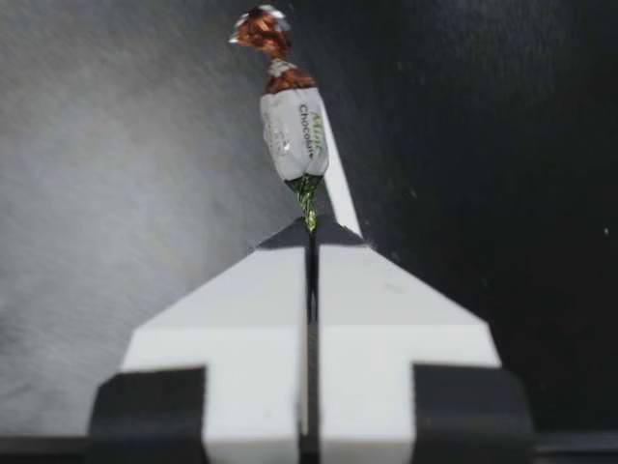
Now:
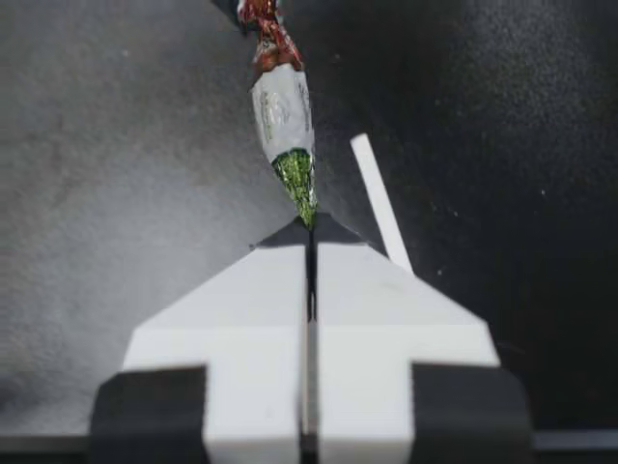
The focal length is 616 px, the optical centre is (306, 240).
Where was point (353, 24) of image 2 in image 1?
out of view
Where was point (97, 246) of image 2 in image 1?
[24, 210]
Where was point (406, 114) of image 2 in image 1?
[366, 81]
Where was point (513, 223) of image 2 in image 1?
[472, 207]
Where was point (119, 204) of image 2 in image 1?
[47, 163]
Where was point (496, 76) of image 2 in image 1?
[465, 46]
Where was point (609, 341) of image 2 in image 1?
[559, 331]
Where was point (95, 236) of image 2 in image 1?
[21, 198]
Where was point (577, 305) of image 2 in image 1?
[531, 294]
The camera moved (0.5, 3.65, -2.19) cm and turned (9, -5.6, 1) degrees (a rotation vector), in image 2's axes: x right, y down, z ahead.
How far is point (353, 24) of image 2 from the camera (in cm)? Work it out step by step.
Same point in image 1: out of view, so can't triangulate
Estimated depth ~ 34.4 cm
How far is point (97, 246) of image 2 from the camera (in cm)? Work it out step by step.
Same point in image 1: (24, 210)
Lens distortion: small
Corrected for the turn = (24, 210) rotated by (-9, 5.6, -1) degrees = (93, 311)
Shift in y = 311 - 246 = 65 px
Pixels from centre = 311 - 240 = 71 px
Depth = (focal length * move down - pixels from centre * move ahead) / shift = (616 * 3.65 - 71 * (-2.19)) / 65 = (2248.4 - (-155.49)) / 65 = 2403.89 / 65 = 37.0 cm
